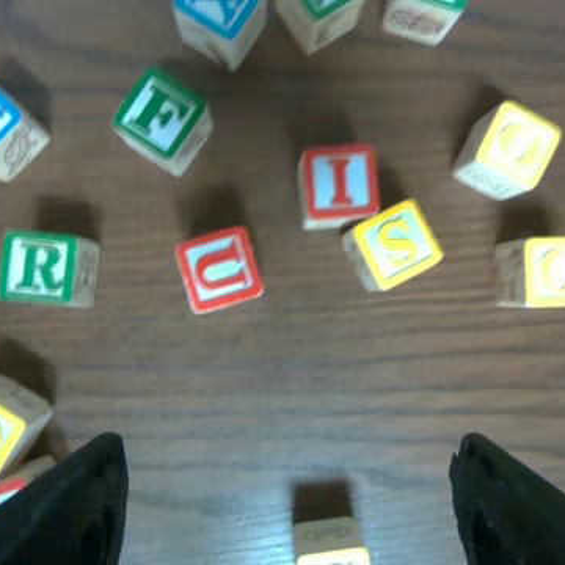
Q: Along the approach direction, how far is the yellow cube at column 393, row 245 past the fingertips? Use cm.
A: 12.9
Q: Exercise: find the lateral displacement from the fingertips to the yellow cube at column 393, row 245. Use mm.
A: right: 45
